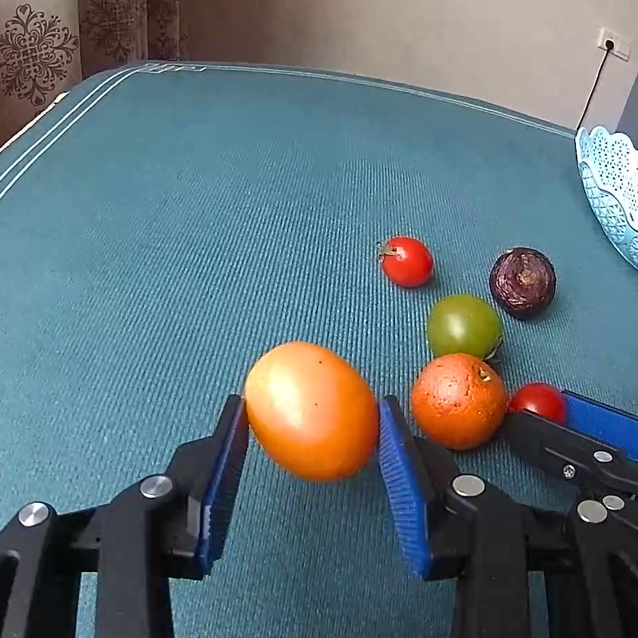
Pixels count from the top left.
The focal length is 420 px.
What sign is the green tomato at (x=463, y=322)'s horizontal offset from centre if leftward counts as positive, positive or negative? negative
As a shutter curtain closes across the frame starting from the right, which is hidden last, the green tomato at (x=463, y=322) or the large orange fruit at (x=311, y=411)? the large orange fruit
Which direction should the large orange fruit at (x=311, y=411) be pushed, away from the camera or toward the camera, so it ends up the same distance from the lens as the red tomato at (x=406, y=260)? away from the camera
